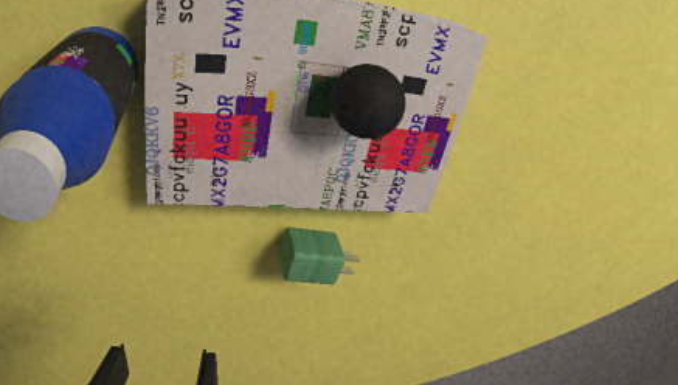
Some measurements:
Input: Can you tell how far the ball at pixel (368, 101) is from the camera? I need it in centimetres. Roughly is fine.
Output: It's 21 cm away.
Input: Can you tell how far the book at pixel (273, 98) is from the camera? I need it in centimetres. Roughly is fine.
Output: It's 23 cm away.
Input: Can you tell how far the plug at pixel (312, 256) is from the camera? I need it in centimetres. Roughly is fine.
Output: It's 30 cm away.
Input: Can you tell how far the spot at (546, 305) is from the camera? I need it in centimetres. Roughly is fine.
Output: It's 49 cm away.
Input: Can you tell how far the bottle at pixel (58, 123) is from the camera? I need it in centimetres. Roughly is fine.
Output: It's 13 cm away.
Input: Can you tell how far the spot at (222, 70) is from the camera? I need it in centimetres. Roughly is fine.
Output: It's 22 cm away.
